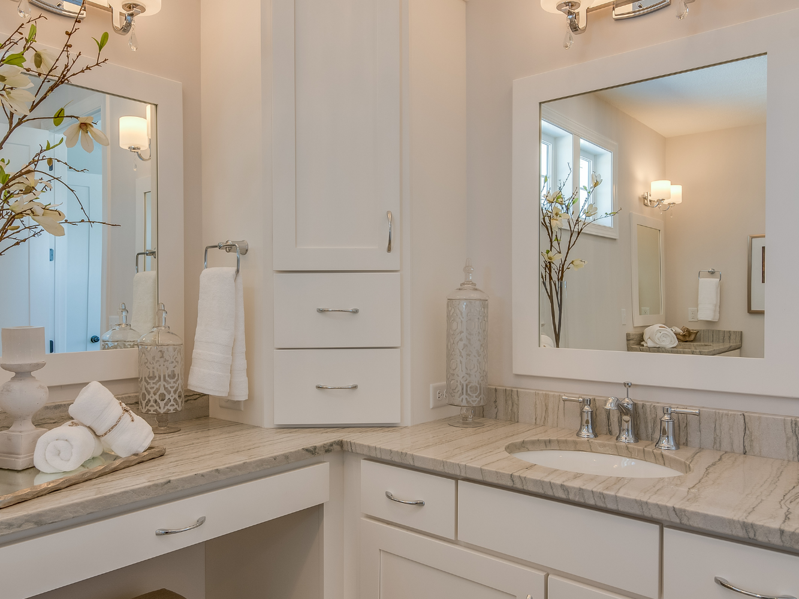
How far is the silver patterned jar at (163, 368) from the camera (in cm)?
172.3
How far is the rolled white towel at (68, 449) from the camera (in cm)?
130.3
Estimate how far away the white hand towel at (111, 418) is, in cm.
140.3
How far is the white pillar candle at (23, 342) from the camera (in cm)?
133.7
